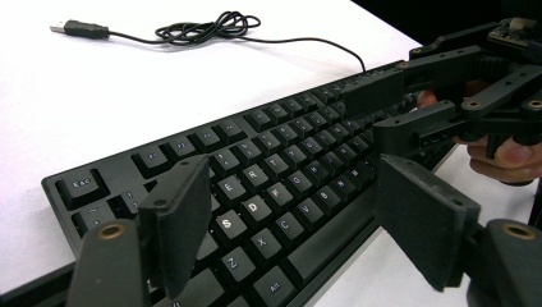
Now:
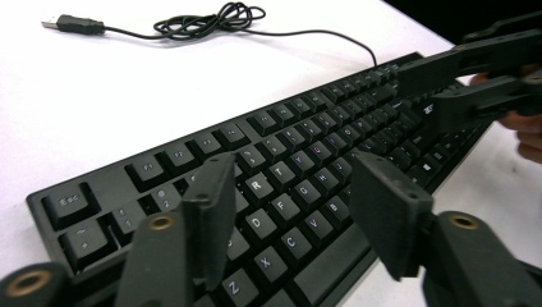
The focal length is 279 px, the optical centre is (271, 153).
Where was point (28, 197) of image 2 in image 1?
[43, 180]
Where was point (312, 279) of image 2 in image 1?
[304, 258]
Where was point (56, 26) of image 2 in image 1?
[63, 30]
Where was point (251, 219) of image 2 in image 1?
[247, 204]
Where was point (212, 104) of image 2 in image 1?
[211, 103]
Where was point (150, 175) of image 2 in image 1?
[155, 163]
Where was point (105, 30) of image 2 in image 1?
[110, 34]
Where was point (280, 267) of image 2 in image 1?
[275, 247]
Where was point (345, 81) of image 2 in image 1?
[335, 84]
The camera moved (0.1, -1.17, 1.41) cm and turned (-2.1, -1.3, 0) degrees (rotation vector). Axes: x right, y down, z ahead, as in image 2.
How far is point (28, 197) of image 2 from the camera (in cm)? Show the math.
In image 1: (43, 180)
Lens distortion: small
Without the rotation = (43, 180) rotated by (2.1, 1.3, 0) degrees = (54, 169)
Disparity in y = 169 - 197 = -28 px
Pixels from centre = 169 - 153 = 16 px
Depth = (focal length * move down - pixels from centre * move ahead) / disparity = (279 * (-1.17) - 16 * 1.41) / (-28) = (-326.43 - 22.56) / (-28) = -348.99 / (-28) = 12.5 cm
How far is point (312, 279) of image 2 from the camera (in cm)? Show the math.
In image 1: (304, 258)
Lens distortion: small
Without the rotation = (304, 258) rotated by (2.1, 1.3, 0) degrees = (310, 247)
Disparity in y = 247 - 279 = -32 px
Pixels from centre = 247 - 153 = 94 px
Depth = (focal length * move down - pixels from centre * move ahead) / disparity = (279 * (-1.17) - 94 * 1.41) / (-32) = (-326.43 - 132.54) / (-32) = -458.97 / (-32) = 14.3 cm
